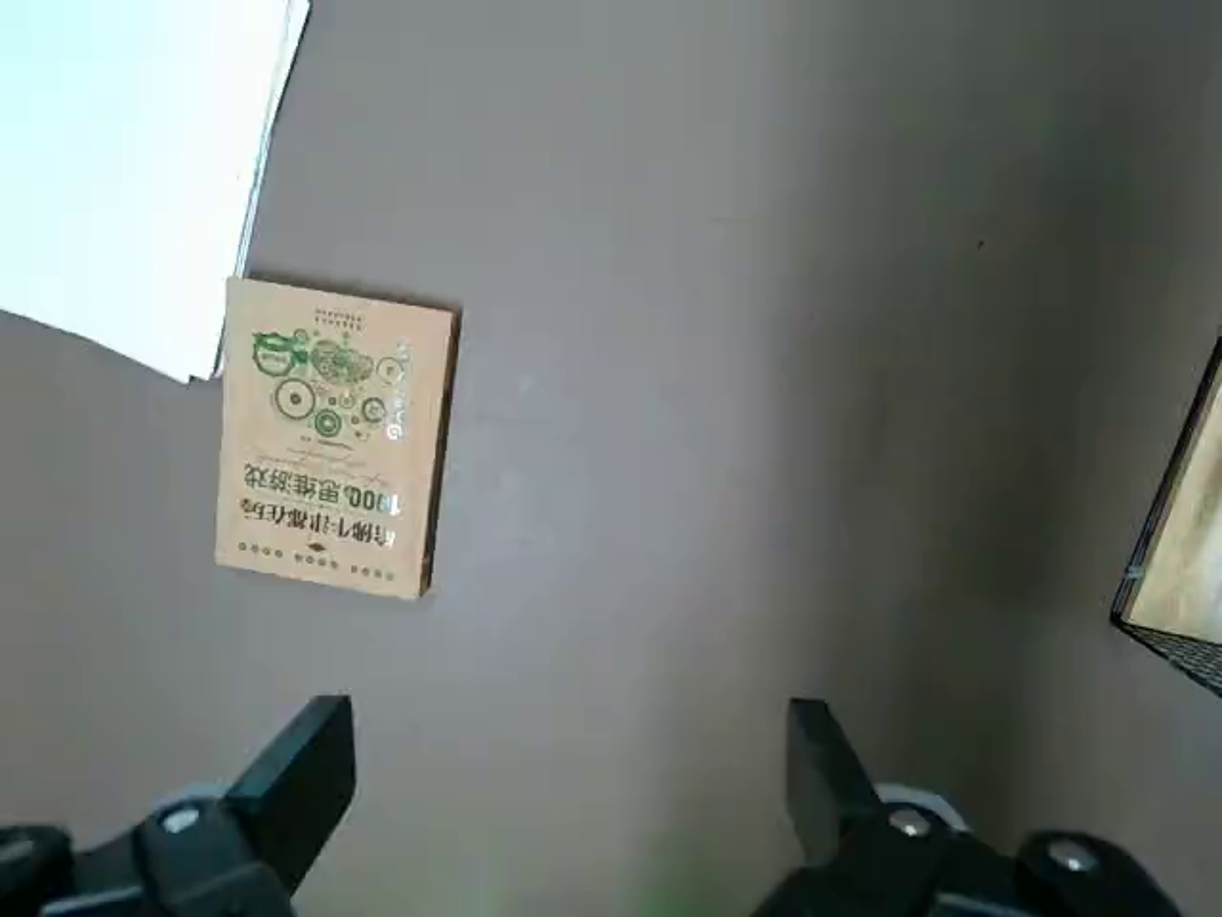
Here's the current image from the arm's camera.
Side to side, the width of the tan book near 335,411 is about 172 mm.
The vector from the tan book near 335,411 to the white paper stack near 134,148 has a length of 245 mm.
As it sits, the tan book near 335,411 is 20 mm tall.
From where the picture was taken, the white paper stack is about 549 mm away.
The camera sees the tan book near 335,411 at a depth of 564 mm.
